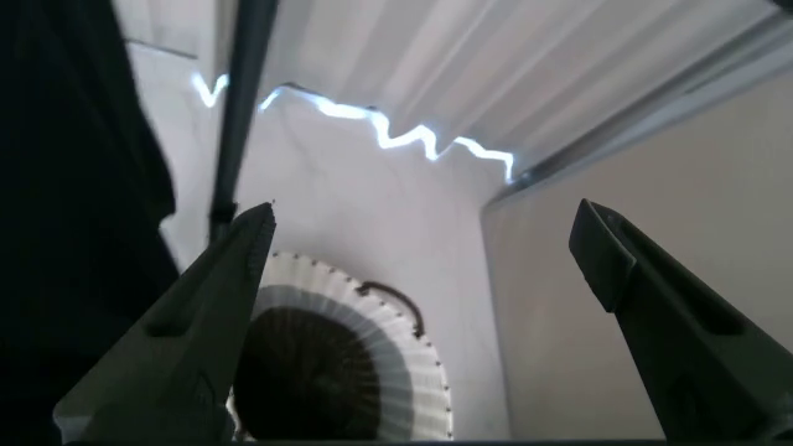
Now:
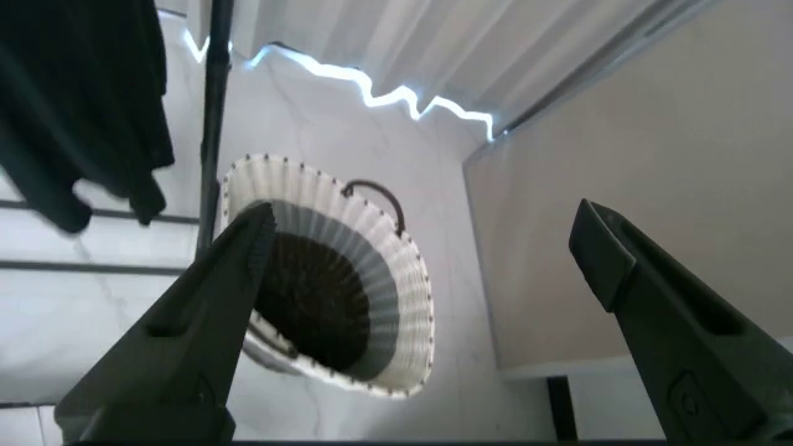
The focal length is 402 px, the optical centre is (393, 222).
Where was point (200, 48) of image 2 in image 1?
[211, 91]
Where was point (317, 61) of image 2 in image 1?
[332, 101]
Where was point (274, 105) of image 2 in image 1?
[286, 152]
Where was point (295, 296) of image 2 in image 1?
[303, 367]
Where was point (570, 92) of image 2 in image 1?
[602, 150]
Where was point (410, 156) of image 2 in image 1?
[427, 203]
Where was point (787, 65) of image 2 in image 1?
out of view
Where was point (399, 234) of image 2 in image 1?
[418, 336]
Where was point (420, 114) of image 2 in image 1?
[438, 155]
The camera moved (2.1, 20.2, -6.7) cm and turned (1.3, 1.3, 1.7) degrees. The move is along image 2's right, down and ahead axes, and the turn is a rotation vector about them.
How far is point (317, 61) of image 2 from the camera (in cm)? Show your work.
Same point in image 1: (332, 101)
Lens distortion: small
Corrected for the turn = (332, 101) rotated by (-1.3, -1.3, -1.7) degrees = (320, 112)
Shift in y = 112 − 61 = 51 px
Pixels from centre = 112 − 222 = -110 px
Depth = (focal length × move down − pixels from centre × move ahead) ÷ shift = (402 × 20.2 − (-110) × (-6.7)) ÷ 51 = (8120.4 − 737) ÷ 51 = 7383.4 ÷ 51 = 144.8 cm
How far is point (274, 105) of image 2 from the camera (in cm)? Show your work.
Same point in image 1: (286, 152)
Lens distortion: small
Corrected for the turn = (286, 152) rotated by (-1.3, -1.3, -1.7) degrees = (275, 164)
Shift in y = 164 − 105 = 59 px
Pixels from centre = 164 − 222 = -58 px
Depth = (focal length × move down − pixels from centre × move ahead) ÷ shift = (402 × 20.2 − (-58) × (-6.7)) ÷ 59 = (8120.4 − 388.6) ÷ 59 = 7731.8 ÷ 59 = 131.0 cm
